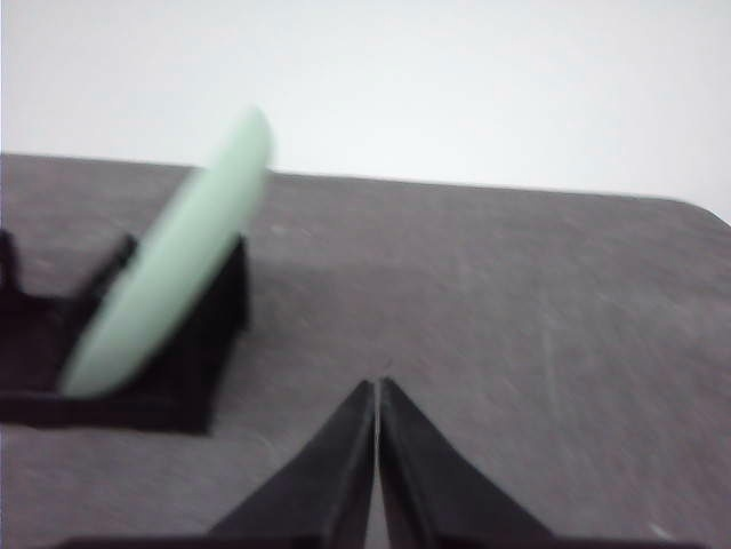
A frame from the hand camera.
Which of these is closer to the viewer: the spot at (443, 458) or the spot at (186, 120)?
The spot at (443, 458)

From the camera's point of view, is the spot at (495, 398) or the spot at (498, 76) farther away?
The spot at (498, 76)

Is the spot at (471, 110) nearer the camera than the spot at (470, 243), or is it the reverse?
The spot at (470, 243)

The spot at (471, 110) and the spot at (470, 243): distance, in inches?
8.6 inches

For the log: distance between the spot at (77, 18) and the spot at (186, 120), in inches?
6.7 inches

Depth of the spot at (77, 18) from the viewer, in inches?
25.2 inches

